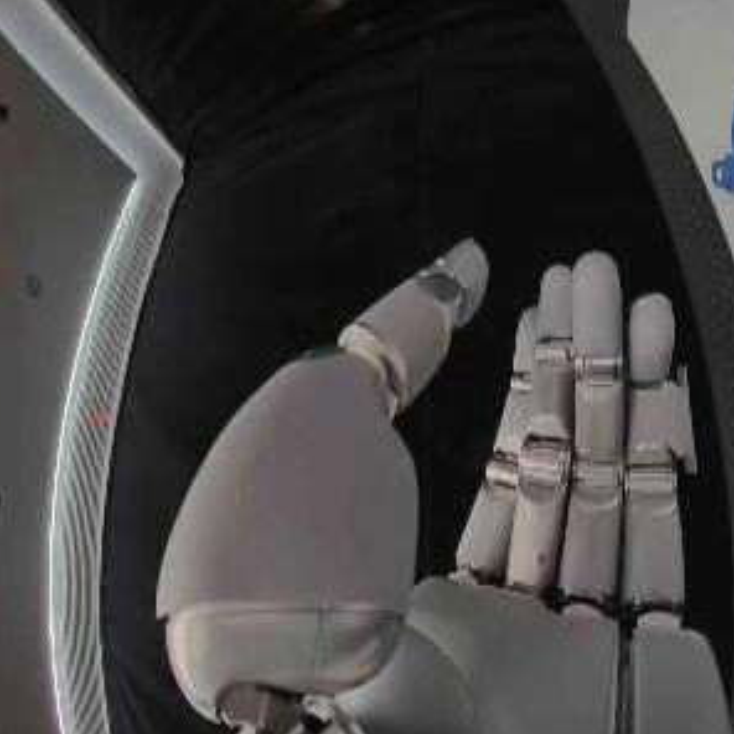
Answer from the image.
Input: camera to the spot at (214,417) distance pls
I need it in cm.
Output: about 98.2 cm
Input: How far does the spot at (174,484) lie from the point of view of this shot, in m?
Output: about 1.016 m
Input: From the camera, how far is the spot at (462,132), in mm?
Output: about 818 mm
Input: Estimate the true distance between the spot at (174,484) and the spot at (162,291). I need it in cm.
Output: about 74.0 cm
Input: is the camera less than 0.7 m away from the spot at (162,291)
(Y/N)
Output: N
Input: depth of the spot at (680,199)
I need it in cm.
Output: about 21.2 cm
